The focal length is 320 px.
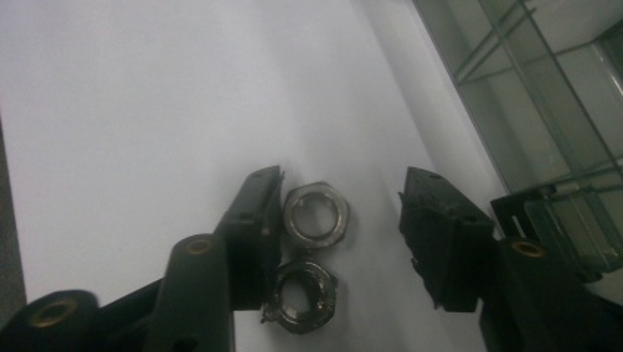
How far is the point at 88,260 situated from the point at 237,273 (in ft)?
0.234

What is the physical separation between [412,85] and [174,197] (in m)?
0.099

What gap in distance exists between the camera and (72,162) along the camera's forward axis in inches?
4.59

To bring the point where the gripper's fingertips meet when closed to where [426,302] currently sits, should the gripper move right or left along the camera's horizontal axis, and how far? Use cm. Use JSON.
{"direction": "right", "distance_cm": 3.0}

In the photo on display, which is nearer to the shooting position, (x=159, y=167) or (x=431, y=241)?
(x=431, y=241)

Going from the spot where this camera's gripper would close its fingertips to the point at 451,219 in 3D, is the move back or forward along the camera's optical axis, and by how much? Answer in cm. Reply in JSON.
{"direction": "back", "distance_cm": 4.7}

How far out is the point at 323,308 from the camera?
9.8 cm

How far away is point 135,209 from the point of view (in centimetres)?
11.3

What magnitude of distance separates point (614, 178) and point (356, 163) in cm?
6.9

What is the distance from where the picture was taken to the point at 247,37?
12.9 centimetres

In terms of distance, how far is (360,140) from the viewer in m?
0.119

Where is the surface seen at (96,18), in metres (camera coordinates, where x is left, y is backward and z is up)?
(0.088, -0.130, 0.065)

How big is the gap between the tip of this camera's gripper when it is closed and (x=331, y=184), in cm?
0.5

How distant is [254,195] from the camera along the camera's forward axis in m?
0.080

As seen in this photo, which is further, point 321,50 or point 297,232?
point 321,50

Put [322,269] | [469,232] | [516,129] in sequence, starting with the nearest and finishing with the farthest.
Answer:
[469,232], [322,269], [516,129]

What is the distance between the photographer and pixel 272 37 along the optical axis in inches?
5.06

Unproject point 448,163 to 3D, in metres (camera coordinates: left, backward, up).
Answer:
(-0.051, -0.117, 0.004)

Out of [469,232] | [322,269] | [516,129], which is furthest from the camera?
[516,129]

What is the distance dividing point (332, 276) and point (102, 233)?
3.20 inches

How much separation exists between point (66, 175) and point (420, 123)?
5.20 inches

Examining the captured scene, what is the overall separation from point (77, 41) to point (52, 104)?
0.028 metres

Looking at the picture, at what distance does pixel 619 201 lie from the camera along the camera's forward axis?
73mm

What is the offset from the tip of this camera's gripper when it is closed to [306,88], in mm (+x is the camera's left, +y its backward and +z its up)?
(11, -11, 40)

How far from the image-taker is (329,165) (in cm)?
11.7

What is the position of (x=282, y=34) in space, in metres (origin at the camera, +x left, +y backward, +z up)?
(0.011, -0.129, 0.057)
